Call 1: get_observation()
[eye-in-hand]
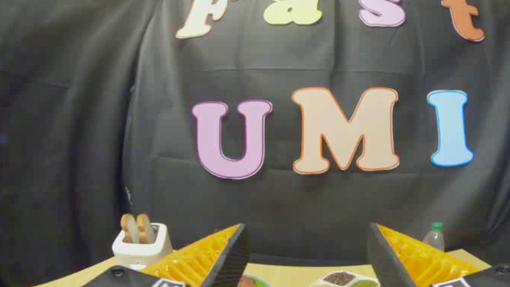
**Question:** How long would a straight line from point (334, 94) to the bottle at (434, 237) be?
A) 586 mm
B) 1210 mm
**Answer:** A

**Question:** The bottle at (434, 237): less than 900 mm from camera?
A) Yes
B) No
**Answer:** A

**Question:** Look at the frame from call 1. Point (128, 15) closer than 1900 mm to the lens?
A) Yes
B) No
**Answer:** A

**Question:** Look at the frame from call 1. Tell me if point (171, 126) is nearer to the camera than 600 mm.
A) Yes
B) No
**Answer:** B

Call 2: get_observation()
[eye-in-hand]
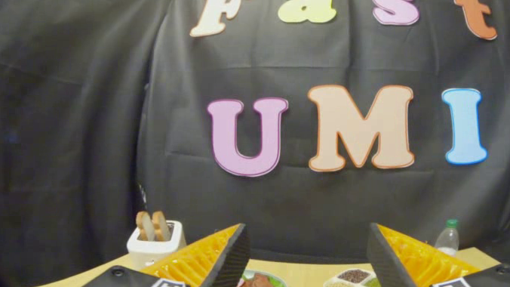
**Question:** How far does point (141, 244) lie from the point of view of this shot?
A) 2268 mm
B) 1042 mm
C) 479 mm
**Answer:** C

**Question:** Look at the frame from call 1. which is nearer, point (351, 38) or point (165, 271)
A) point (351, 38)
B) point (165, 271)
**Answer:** B

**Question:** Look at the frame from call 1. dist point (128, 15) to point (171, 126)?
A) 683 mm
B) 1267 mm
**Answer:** A

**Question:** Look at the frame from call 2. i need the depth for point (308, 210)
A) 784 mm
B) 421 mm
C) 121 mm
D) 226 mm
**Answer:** A

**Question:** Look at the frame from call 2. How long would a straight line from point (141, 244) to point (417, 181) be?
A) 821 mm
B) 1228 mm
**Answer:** A

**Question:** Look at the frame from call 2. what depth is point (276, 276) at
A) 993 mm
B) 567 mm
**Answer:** B

